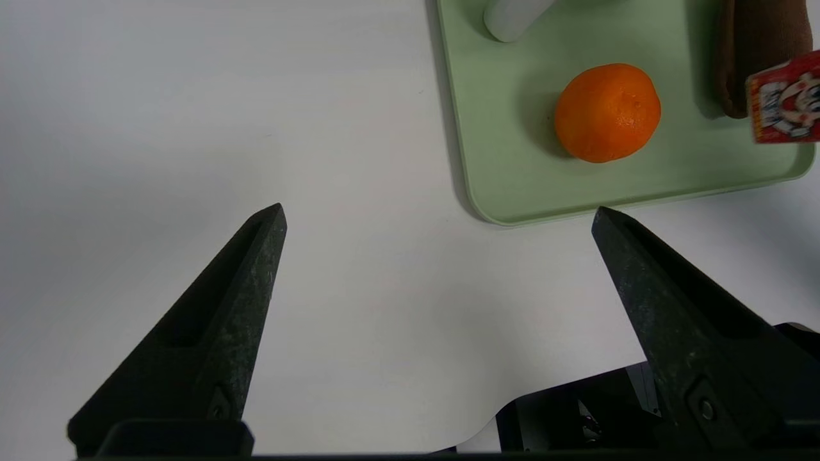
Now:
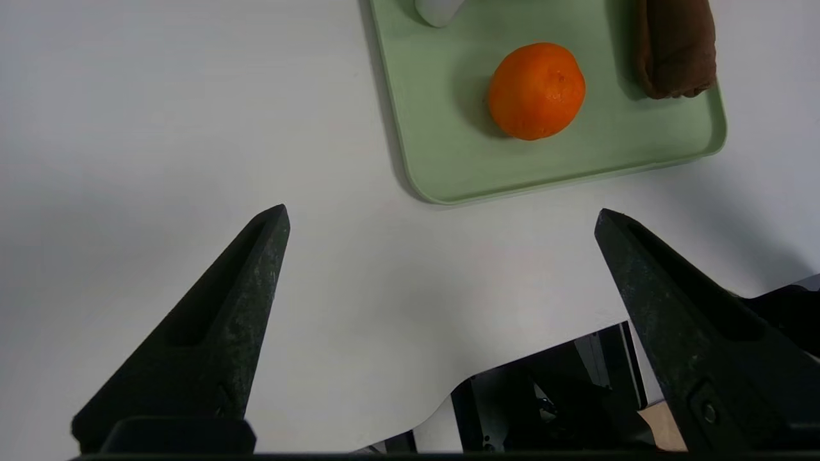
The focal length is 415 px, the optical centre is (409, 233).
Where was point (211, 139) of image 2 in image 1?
[281, 151]
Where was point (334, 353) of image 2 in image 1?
[386, 365]
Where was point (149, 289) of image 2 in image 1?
hidden
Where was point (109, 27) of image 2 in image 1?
[195, 43]
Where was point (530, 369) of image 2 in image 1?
[576, 389]
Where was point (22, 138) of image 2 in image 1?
[117, 148]
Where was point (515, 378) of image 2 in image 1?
[560, 396]
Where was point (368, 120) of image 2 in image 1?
[431, 136]
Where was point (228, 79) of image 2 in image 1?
[299, 93]
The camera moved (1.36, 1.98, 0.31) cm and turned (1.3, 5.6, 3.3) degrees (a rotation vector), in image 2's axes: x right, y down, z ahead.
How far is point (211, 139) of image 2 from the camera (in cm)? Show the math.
Match in image 1: (281, 151)
Lens distortion: small
With the camera's turn undone = (281, 151) rotated by (-1.3, -5.6, -3.3) degrees = (231, 167)
Shift in y = 167 − 139 = 28 px
Pixels from centre = 167 − 233 = -66 px
Depth = (focal length × move down − pixels from centre × move ahead) ÷ shift = (415 × 1.98 − (-66) × 0.31) ÷ 28 = (821.7 − (-20.46)) ÷ 28 = 842.16 ÷ 28 = 30.1 cm
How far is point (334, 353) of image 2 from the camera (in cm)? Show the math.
Match in image 1: (386, 365)
Lens distortion: small
With the camera's turn undone = (386, 365) rotated by (-1.3, -5.6, -3.3) degrees = (353, 379)
Shift in y = 379 − 353 = 26 px
Pixels from centre = 379 − 233 = 146 px
Depth = (focal length × move down − pixels from centre × move ahead) ÷ shift = (415 × 1.98 − 146 × 0.31) ÷ 26 = (821.7 − 45.26) ÷ 26 = 776.44 ÷ 26 = 29.9 cm
